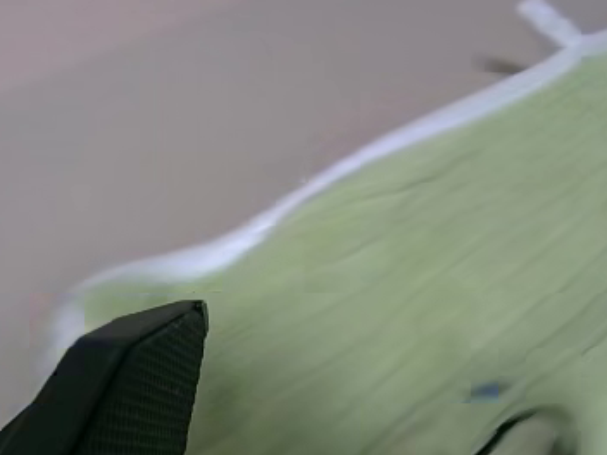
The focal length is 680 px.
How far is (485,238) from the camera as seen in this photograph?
0.186m

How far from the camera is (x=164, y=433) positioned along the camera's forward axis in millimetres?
84

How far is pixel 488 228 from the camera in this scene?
18.9 centimetres

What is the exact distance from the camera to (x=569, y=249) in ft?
0.610

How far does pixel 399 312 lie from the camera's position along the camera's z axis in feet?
0.538

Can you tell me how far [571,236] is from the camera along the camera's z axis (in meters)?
0.190

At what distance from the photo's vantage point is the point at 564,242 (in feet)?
0.617

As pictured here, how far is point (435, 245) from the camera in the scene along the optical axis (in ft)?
0.599
